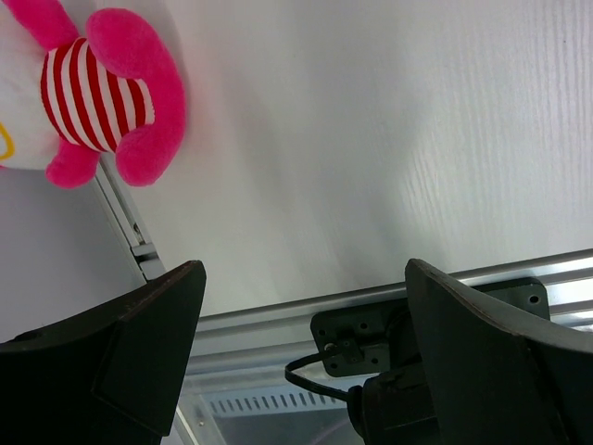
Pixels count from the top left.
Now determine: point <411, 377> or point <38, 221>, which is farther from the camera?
That's point <38, 221>.
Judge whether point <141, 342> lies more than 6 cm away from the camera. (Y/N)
Y.
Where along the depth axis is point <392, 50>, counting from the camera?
Somewhere near 25.1 cm.
